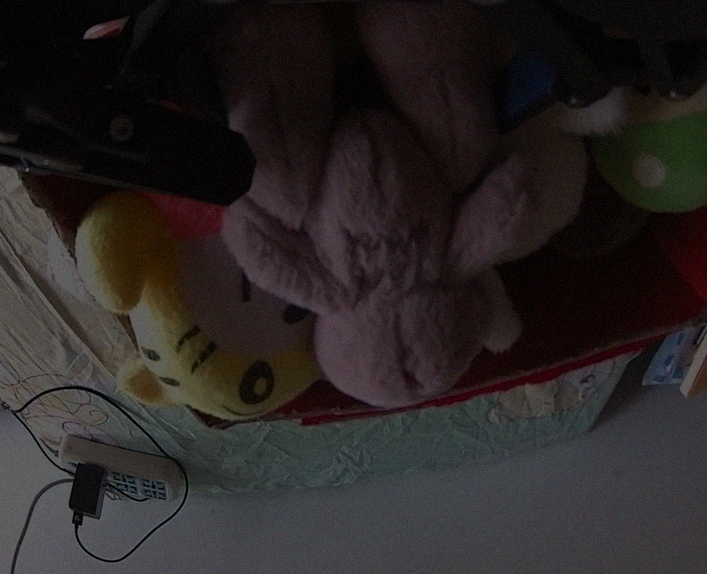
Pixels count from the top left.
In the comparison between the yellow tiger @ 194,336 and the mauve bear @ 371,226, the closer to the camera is the mauve bear.
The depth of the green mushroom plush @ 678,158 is 134 mm.
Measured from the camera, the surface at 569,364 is 210 mm away.
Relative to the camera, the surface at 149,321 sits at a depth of 153 mm.
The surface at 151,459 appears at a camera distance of 518 mm.
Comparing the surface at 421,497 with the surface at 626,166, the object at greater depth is the surface at 421,497.
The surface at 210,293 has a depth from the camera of 155 mm.
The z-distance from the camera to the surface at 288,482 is 584 mm.
